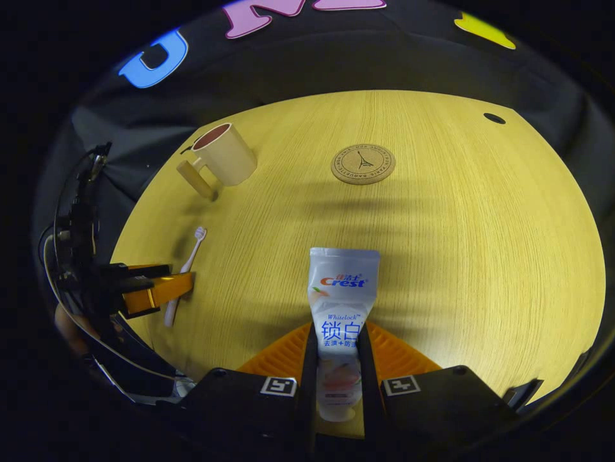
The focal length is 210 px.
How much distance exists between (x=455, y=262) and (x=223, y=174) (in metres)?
0.344

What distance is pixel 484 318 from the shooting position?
0.120 metres

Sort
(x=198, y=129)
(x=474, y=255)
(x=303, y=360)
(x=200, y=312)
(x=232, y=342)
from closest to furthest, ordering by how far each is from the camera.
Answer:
(x=303, y=360)
(x=474, y=255)
(x=232, y=342)
(x=200, y=312)
(x=198, y=129)

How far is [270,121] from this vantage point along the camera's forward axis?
44.6 cm

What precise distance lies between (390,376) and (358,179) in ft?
0.777

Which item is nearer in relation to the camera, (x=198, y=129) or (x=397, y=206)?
(x=397, y=206)

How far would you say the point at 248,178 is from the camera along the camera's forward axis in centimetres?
32.9

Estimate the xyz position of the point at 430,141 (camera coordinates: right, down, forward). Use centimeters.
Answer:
(18.4, -16.1, 24.8)

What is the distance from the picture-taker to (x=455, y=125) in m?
0.252

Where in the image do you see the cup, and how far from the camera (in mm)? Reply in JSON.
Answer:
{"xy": [223, 157], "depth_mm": 277}

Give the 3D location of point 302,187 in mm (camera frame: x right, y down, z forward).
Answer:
(-7, -68, 275)

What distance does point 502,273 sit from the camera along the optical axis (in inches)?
5.16

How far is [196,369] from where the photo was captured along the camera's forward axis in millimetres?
185

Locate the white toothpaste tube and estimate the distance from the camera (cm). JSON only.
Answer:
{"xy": [342, 294], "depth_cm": 12.5}

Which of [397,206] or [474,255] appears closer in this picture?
[474,255]

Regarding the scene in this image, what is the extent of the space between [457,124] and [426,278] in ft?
1.082

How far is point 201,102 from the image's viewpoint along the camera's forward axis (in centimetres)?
49.9

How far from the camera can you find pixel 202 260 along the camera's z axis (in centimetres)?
27.0

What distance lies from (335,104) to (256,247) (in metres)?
0.405
